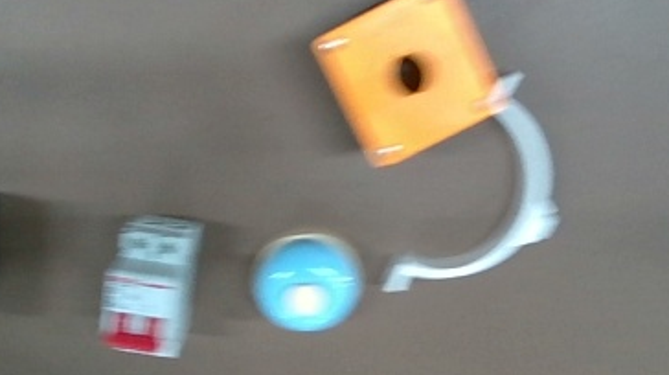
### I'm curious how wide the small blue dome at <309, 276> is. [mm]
68 millimeters

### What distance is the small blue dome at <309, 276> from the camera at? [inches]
16.8 inches

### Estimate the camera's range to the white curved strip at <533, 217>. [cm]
44.6 centimeters

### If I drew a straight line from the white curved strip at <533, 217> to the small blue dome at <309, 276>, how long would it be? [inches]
5.7 inches

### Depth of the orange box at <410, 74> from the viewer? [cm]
38.5 centimeters

